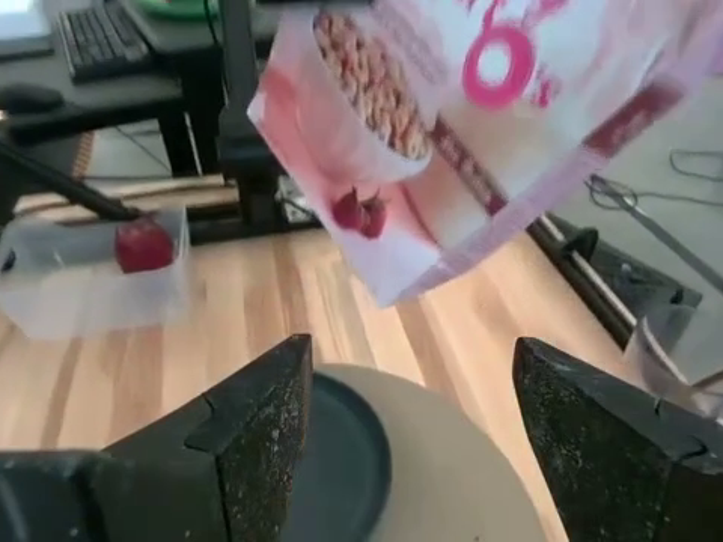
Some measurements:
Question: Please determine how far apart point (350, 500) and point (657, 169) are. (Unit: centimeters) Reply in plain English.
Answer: Measured point to point, point (350, 500) and point (657, 169) are 288.7 cm apart.

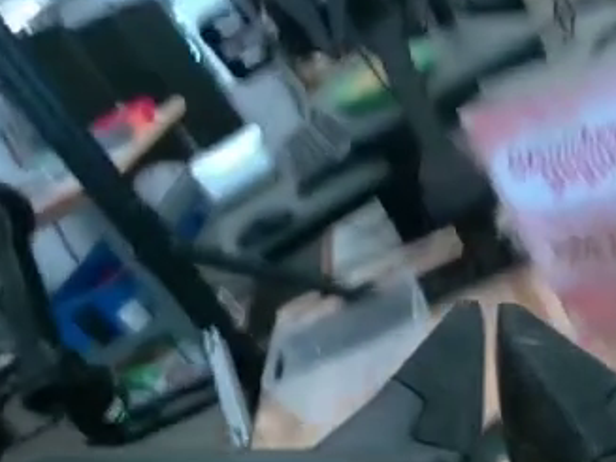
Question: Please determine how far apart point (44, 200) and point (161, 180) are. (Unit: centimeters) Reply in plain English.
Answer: Measured point to point, point (44, 200) and point (161, 180) are 57.6 cm apart.

